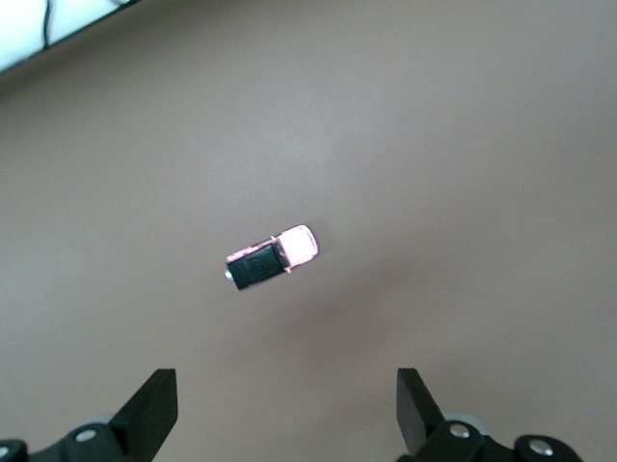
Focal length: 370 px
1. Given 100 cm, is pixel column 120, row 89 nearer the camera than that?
yes
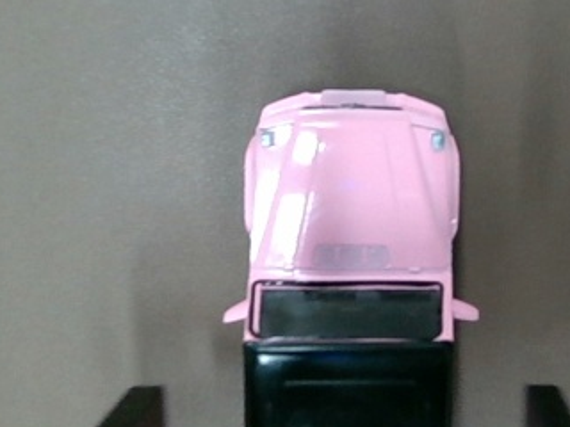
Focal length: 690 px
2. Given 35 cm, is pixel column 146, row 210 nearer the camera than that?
yes
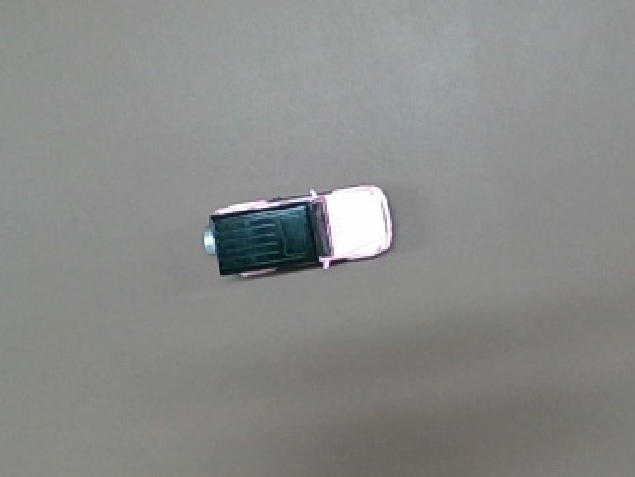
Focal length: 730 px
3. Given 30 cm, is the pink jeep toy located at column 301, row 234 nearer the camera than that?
no
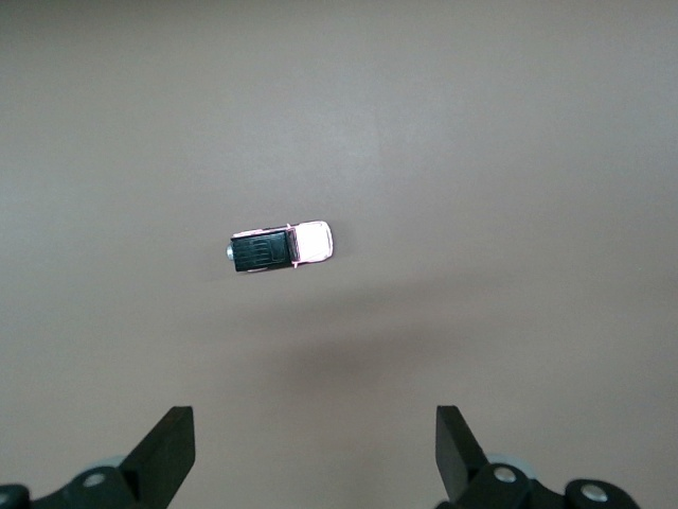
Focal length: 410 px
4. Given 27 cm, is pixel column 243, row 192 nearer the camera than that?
no
